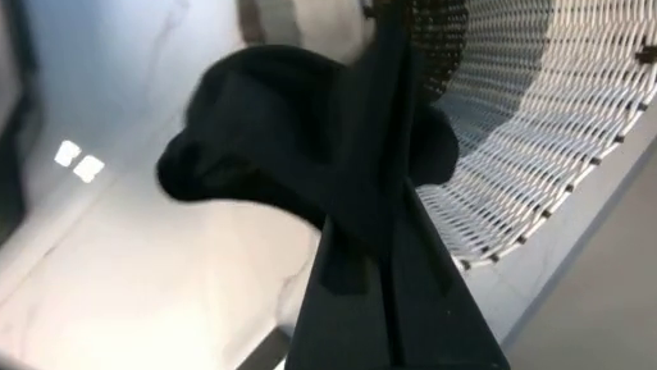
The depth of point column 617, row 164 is 1196 mm.
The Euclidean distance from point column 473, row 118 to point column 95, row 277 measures 717 mm.
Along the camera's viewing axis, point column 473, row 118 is 605 mm out.
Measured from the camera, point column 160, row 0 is 672 mm away.
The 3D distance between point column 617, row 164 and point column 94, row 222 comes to 1363 mm.
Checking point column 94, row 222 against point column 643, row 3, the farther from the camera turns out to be point column 94, row 222.
